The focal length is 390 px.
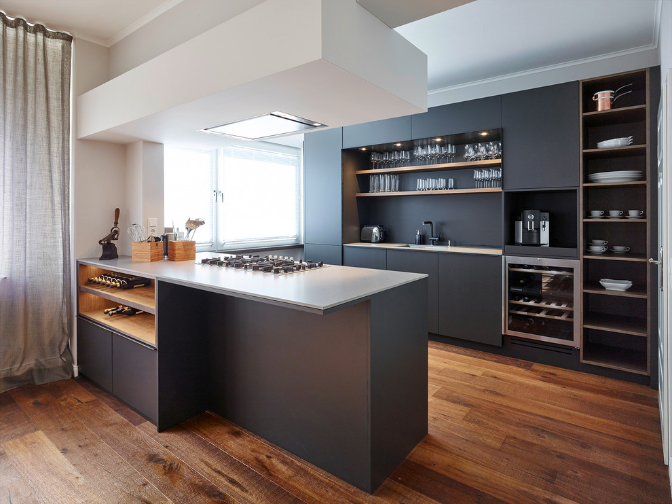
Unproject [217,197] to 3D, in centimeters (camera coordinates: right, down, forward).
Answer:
(-146, -67, 476)

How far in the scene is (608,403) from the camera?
267 cm

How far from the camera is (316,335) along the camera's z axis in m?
1.97

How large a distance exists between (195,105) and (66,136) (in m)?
1.54

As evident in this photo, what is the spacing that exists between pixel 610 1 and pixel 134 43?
11.3ft

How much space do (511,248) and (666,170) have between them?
175 centimetres

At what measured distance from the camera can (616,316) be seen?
3.38 metres

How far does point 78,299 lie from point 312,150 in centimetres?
301

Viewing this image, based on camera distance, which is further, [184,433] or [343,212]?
[343,212]

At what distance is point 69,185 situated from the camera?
3.12 metres

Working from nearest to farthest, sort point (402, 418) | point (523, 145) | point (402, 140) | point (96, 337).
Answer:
point (402, 418) < point (96, 337) < point (523, 145) < point (402, 140)

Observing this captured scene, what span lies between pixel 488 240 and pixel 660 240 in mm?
1731

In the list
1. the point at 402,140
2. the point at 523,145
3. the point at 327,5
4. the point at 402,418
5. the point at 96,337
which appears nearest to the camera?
the point at 327,5

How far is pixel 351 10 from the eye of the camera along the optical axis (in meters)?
1.78

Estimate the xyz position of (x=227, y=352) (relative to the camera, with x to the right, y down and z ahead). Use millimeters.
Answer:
(-684, 629, 2426)

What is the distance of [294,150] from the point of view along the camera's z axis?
582 cm

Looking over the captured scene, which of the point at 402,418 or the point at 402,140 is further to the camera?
the point at 402,140

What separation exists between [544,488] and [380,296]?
1.17 m

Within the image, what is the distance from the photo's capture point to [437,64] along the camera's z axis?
3721mm

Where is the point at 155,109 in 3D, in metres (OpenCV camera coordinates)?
(-1.11, -0.88, 2.38)

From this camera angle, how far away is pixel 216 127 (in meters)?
2.74

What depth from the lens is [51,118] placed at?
2.98 metres
